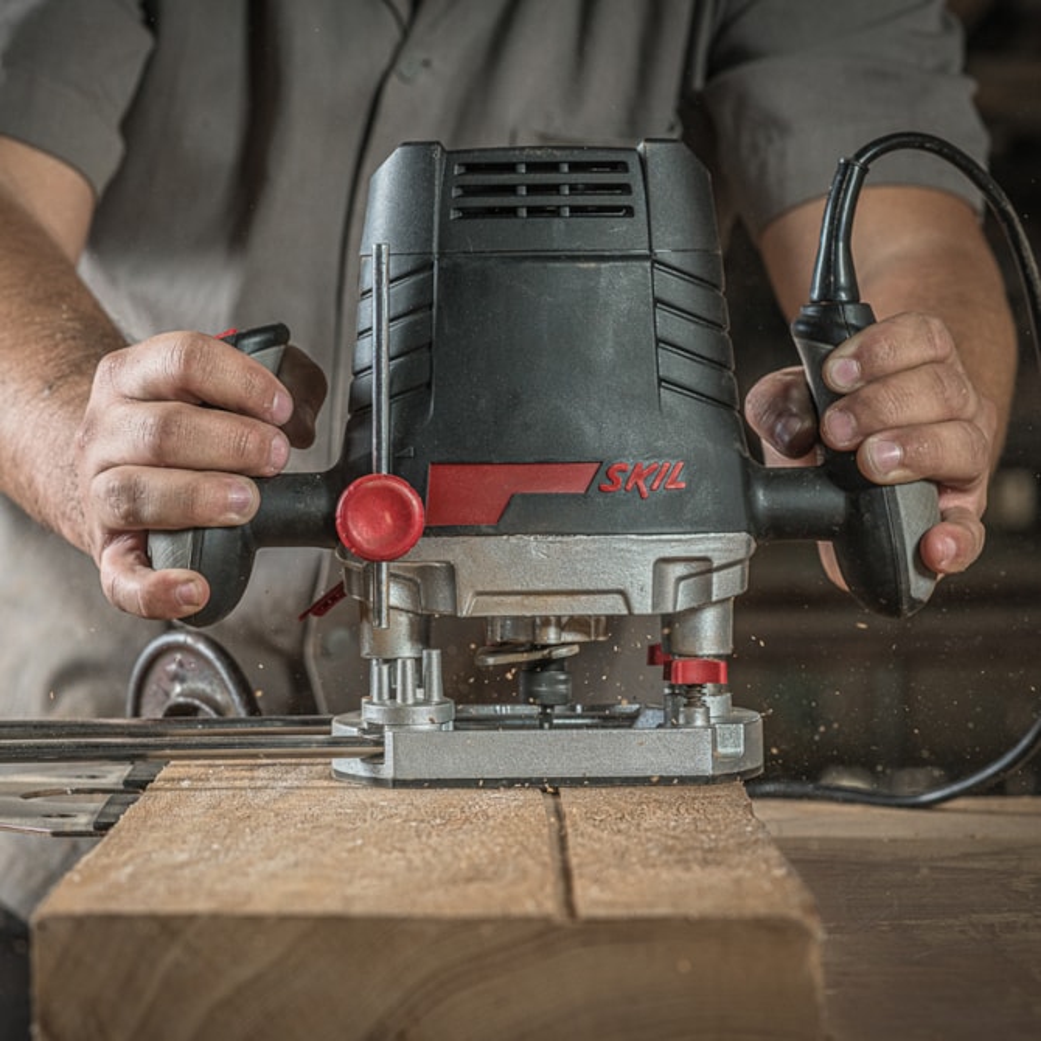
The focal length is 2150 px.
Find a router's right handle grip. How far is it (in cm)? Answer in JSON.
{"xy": [870, 505], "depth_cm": 82.4}
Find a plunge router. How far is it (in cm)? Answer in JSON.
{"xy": [555, 471], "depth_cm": 79.7}
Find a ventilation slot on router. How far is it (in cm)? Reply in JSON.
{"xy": [541, 190], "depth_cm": 82.4}
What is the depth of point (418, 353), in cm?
81.1
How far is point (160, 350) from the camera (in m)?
0.837
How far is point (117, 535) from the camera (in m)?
0.859
